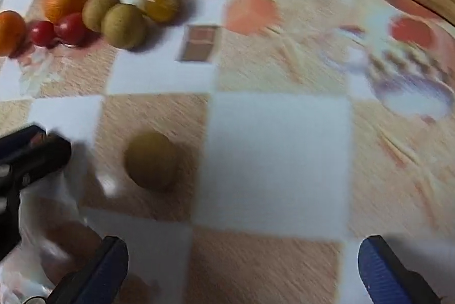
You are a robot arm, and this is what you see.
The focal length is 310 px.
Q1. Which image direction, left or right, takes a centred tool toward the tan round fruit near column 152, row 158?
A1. left

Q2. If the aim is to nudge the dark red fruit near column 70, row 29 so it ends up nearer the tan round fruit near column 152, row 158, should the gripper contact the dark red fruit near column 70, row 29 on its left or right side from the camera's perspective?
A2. left

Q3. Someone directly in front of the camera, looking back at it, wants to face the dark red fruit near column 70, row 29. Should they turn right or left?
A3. right

